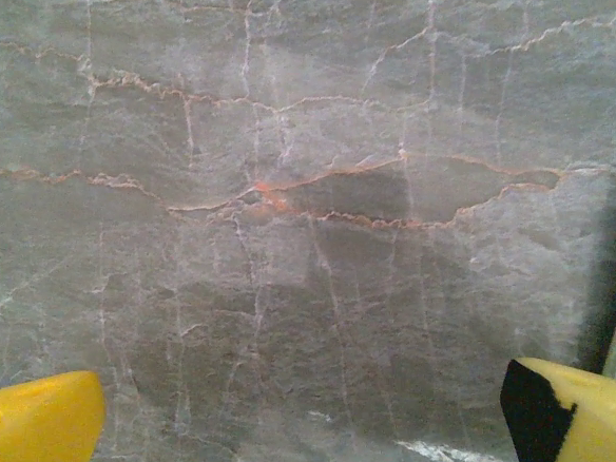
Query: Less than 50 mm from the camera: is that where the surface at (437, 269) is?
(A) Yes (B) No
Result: B
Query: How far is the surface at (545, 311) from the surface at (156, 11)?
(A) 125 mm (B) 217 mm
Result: A
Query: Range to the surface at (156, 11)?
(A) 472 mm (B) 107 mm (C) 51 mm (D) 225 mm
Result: B
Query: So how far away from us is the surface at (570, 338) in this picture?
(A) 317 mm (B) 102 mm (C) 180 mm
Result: B
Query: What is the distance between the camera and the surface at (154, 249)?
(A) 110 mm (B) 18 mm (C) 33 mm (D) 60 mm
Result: A
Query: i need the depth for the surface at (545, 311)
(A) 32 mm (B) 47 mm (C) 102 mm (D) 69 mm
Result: C
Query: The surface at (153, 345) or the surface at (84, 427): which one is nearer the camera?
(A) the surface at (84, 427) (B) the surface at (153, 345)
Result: A
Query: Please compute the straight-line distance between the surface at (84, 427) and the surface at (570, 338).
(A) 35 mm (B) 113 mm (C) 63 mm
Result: B
